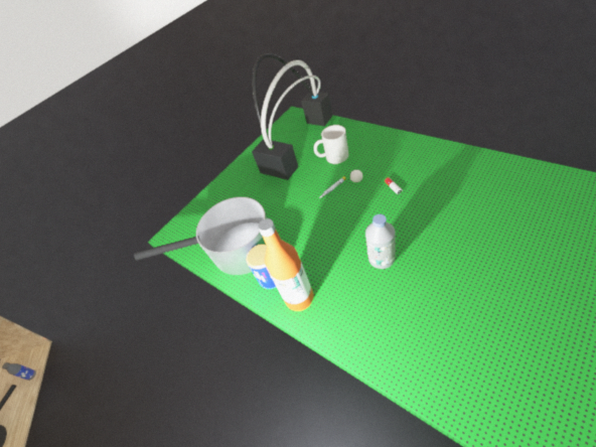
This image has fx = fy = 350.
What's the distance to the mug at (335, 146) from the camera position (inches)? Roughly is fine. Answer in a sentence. It's roughly 45 inches from the lens.
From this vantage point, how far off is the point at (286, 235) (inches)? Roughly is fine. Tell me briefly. 41 inches, roughly.
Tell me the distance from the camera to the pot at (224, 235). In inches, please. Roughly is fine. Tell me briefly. Estimated at 43 inches.
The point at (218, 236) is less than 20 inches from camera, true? No.
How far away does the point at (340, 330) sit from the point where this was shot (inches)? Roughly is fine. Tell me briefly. 32 inches.
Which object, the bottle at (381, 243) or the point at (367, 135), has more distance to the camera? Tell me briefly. The point at (367, 135).
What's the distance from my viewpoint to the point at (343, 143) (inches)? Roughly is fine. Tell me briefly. Maybe 45 inches.
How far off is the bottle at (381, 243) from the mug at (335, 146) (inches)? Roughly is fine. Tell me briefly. approx 18 inches
